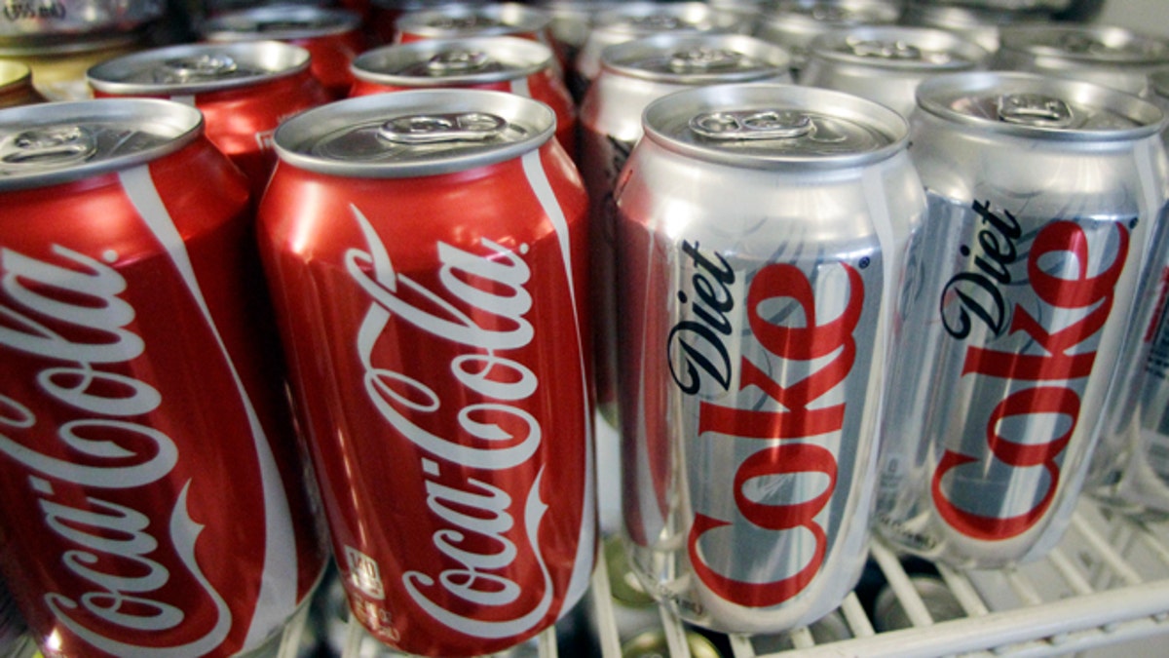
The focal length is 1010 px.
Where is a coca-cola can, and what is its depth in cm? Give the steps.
Location: (440, 356)
Edge pixels: (403, 94), (478, 651)
Span in the image = √((478 - 403)² + (651 - 94)²) = 562 px
Real span ≈ 11.5 cm
Depth = focal length × real span / span in the image = 1010 × 11.5 / 562 = 20.7 cm
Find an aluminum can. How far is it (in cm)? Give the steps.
Location: (756, 345)
Edge pixels: (737, 631), (775, 88)
Span in the image = √((775 - 737)² + (631 - 88)²) = 544 px
Real span ≈ 11.5 cm
Depth = focal length × real span / span in the image = 1010 × 11.5 / 544 = 21.4 cm
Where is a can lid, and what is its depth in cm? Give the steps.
Location: (415, 134)
Edge pixels: (277, 143), (555, 122)
Span in the image = √((555 - 277)² + (143 - 122)²) = 279 px
Real span ≈ 6.0 cm
Depth = focal length × real span / span in the image = 1010 × 6.0 / 279 = 21.7 cm
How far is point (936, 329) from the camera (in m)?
0.240
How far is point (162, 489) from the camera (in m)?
0.209
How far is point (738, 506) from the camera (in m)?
0.225
